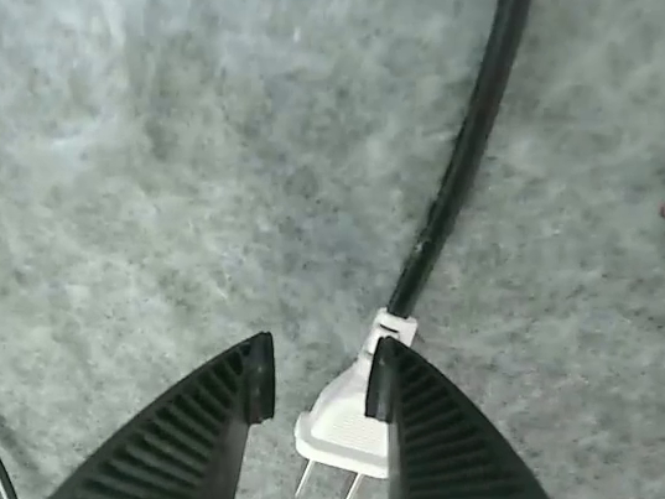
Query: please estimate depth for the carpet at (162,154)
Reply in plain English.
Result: From where the picture was taken, the carpet at (162,154) is about 11.3 centimeters away.
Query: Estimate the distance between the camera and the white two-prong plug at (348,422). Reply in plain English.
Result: The photo places the white two-prong plug at (348,422) at a depth of 13.1 centimeters.
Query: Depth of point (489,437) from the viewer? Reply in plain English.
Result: The estimated depth of point (489,437) from the camera is 9.5 centimeters.
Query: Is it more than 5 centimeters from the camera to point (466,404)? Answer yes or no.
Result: Yes.
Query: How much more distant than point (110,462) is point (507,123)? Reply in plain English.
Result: Compared with point (110,462), point (507,123) is farther from the lens by 2.4 centimeters.
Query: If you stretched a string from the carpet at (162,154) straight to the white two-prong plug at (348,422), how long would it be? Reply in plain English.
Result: As the crow flies, the carpet at (162,154) to the white two-prong plug at (348,422) is 7.3 centimeters.
